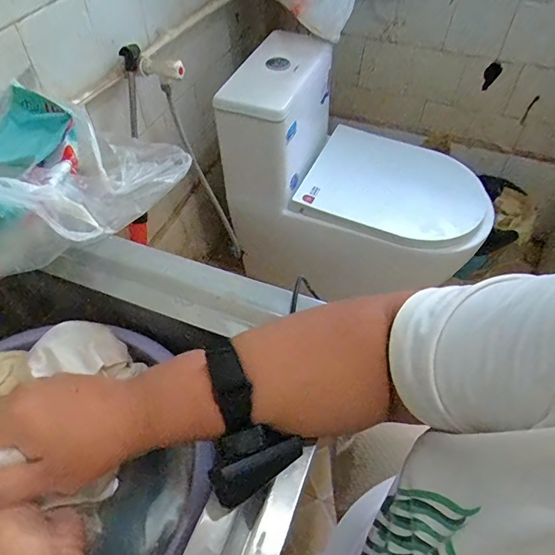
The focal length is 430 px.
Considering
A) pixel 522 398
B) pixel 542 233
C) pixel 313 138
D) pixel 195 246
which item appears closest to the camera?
pixel 522 398

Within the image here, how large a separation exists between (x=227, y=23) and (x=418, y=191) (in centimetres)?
66.7

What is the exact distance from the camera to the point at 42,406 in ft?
0.877

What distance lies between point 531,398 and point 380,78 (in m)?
1.314

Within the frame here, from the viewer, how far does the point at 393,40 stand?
125.8 cm

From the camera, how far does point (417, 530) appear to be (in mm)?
307

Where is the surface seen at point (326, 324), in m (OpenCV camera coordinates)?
(0.041, 0.040, 0.363)

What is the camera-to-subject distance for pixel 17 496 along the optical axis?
258 mm

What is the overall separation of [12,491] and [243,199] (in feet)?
2.985

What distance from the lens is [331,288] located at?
1.242m

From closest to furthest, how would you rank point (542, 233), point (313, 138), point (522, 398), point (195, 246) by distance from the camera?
1. point (522, 398)
2. point (313, 138)
3. point (195, 246)
4. point (542, 233)

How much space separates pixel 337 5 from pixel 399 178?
1.574ft

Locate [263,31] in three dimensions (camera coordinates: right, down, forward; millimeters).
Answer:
(-36, -613, 1090)

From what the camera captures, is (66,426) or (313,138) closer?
(66,426)

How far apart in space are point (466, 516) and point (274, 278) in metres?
1.026

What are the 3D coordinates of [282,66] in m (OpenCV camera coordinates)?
(0.010, -0.455, 0.942)

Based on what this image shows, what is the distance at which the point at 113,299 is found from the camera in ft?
1.535

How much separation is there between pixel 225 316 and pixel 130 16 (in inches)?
26.34

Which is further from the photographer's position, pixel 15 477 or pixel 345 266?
pixel 345 266

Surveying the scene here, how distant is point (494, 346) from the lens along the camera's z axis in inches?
10.55

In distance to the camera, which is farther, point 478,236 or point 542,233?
point 542,233

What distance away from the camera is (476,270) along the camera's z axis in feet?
4.892

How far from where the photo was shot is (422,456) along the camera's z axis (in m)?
0.333
